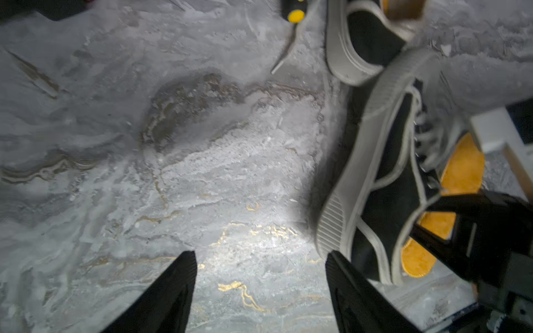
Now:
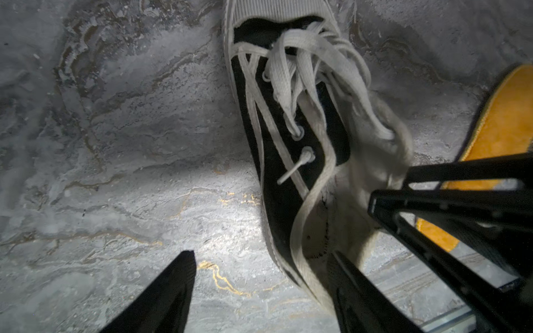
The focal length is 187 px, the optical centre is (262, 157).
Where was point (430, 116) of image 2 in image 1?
hidden
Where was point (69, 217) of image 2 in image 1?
[136, 244]
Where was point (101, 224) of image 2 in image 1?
[160, 250]
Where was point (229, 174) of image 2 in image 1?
[259, 211]
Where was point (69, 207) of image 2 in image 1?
[137, 236]
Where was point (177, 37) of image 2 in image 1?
[228, 110]
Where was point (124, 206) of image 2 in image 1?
[179, 236]
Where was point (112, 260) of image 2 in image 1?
hidden
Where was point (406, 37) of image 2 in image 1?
hidden
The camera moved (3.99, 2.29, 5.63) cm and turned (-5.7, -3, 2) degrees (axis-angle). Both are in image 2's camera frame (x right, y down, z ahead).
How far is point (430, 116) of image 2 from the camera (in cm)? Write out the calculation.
Same point in image 1: hidden, so can't triangulate
Depth ≈ 20.6 cm
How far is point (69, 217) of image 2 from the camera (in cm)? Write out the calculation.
Same point in image 1: (136, 244)
Lens distortion: small, but non-square pixels can throw off triangulation
Depth ≈ 15.3 cm
